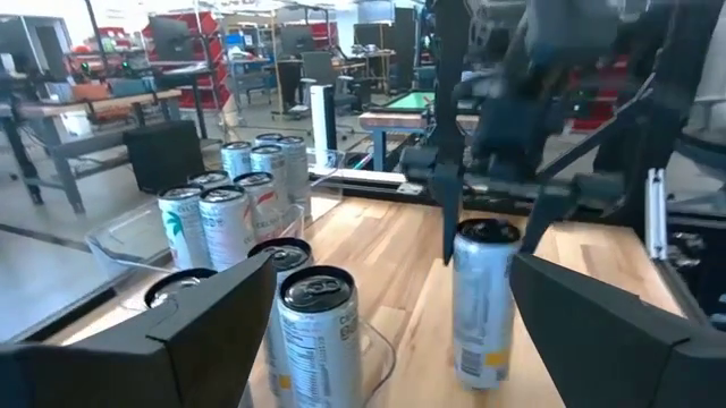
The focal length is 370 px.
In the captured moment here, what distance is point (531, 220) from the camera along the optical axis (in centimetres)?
30.6

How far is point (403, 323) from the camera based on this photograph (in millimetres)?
456

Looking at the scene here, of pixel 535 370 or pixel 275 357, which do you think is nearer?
pixel 275 357

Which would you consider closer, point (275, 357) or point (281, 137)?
point (275, 357)

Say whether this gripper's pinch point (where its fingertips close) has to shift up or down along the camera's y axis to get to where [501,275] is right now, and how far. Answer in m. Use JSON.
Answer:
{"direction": "down", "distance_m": 0.038}

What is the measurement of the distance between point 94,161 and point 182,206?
3.726m

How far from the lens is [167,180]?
11.299 ft

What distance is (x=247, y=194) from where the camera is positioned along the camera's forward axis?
0.452m

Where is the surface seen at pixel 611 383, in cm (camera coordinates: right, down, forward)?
(4.8, 3.4, 7.0)

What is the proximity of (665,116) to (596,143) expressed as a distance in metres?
0.102

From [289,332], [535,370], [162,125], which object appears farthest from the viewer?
[162,125]

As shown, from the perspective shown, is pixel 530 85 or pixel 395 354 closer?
pixel 530 85

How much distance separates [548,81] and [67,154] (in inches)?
150.42

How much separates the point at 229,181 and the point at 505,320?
36.8cm

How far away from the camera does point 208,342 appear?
2.72 inches

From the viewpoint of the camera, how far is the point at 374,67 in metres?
4.865

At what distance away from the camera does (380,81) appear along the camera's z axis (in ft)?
16.073

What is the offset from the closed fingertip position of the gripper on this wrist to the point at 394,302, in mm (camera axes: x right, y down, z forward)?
(28, 107, 385)

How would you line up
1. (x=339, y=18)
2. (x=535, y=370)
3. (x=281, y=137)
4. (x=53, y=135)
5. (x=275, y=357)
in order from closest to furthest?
(x=275, y=357) < (x=535, y=370) < (x=281, y=137) < (x=53, y=135) < (x=339, y=18)

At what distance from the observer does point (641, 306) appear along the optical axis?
7.2 cm

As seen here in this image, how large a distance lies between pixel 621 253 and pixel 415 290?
34.9 centimetres

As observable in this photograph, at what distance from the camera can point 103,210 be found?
3120mm

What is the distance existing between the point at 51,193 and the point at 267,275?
4488 mm

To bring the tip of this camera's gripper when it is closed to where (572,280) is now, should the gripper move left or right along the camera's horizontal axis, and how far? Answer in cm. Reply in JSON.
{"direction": "right", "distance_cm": 3.8}

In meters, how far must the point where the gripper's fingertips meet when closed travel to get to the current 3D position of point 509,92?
0.225

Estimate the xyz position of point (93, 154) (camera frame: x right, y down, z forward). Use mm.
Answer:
(-2528, -496, 3382)

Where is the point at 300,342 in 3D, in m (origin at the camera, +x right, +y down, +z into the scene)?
(-0.045, 0.092, 0.251)
